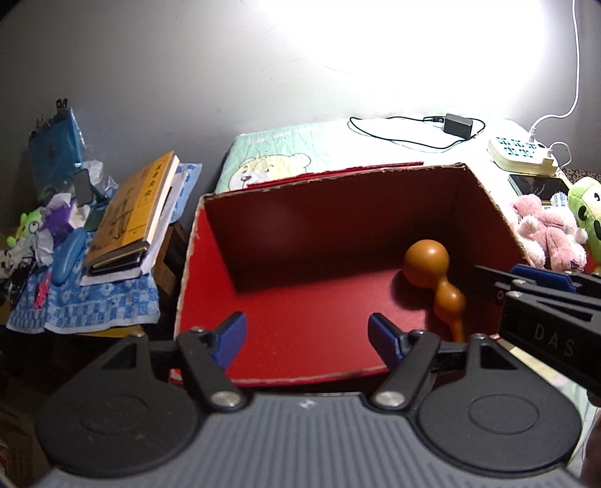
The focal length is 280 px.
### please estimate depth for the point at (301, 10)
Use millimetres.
405

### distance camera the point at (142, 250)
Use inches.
15.9

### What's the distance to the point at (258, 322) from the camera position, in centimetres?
32.0

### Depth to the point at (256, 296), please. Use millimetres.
341

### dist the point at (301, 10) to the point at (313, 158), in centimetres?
32.2

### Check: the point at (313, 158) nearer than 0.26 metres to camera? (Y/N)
N

